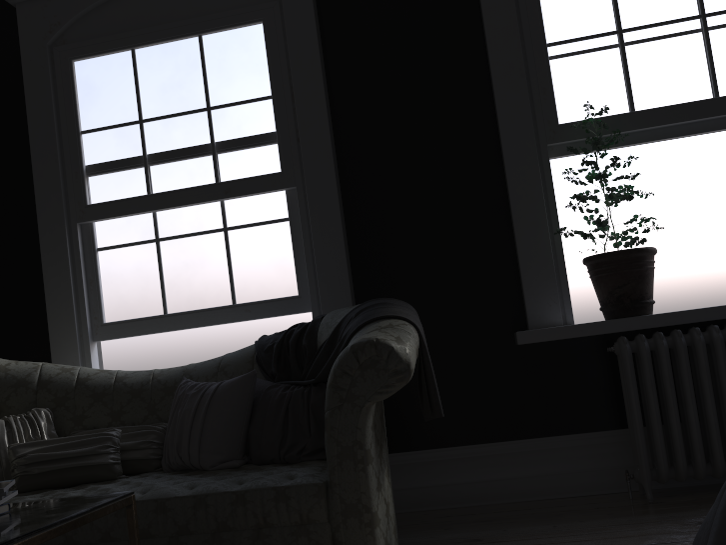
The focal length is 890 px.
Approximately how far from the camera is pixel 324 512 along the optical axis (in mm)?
3360

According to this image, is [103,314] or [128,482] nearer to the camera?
[128,482]

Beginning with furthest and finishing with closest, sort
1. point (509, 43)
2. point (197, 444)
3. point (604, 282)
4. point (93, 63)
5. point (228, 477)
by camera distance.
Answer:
point (93, 63) > point (509, 43) > point (604, 282) > point (197, 444) > point (228, 477)

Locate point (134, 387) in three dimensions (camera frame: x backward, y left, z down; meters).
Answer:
(-4.56, 1.20, 0.60)

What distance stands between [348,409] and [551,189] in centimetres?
210

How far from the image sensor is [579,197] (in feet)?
15.2

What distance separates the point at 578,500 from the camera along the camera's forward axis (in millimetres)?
4694

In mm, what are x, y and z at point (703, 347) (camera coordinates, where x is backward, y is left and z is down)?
(-4450, -1665, 369)

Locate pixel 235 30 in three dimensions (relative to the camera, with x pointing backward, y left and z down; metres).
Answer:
(-5.24, 0.76, -1.43)

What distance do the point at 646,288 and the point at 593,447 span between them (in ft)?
2.97

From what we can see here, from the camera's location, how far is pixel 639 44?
4917 mm

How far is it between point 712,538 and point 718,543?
20mm

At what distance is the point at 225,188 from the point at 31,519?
10.5 ft

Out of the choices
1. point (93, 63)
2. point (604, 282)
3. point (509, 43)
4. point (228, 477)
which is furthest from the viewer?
point (93, 63)

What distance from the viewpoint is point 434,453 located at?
495 cm

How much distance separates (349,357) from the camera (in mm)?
3380

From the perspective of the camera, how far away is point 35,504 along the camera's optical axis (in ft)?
8.09

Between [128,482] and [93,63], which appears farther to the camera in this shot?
[93,63]

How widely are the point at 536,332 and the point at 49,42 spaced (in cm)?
338

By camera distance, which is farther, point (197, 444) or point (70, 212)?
point (70, 212)

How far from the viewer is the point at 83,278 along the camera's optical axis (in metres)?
5.22

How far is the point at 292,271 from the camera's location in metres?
5.13

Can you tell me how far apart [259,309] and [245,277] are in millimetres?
213
